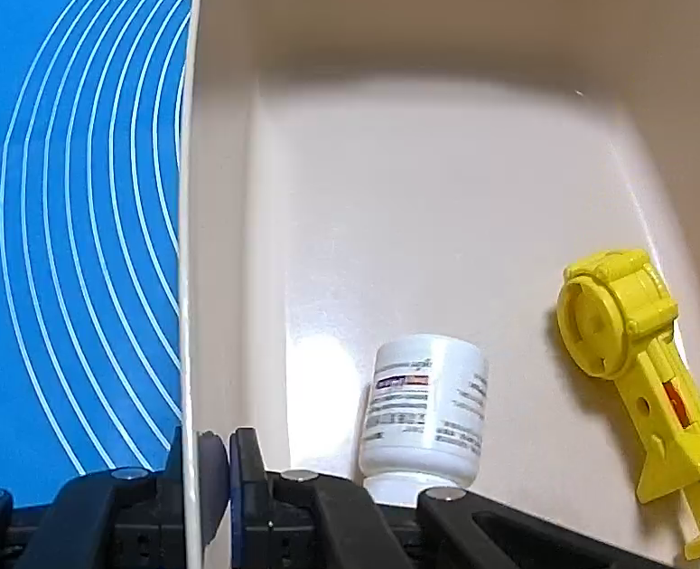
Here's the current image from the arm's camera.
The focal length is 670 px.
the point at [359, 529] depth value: 8.4cm
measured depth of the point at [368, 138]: 29.3cm
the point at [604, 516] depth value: 22.4cm
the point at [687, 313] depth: 26.3cm
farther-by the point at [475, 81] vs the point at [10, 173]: 4.8cm
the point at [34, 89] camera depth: 29.3cm
